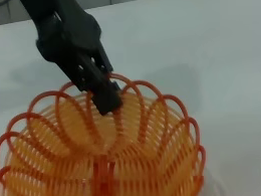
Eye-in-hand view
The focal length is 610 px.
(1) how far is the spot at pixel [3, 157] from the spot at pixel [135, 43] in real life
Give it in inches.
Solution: Estimated: 9.5 in.
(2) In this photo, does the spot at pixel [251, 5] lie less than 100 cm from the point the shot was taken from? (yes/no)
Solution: Yes.
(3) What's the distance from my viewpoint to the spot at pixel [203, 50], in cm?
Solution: Its depth is about 66.9 cm.
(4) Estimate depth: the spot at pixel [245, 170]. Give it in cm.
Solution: I'd say 47.8 cm.
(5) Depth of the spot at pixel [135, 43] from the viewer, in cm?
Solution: The spot at pixel [135, 43] sits about 69.3 cm away.
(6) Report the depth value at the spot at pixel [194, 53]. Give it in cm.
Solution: It's 66.5 cm away.
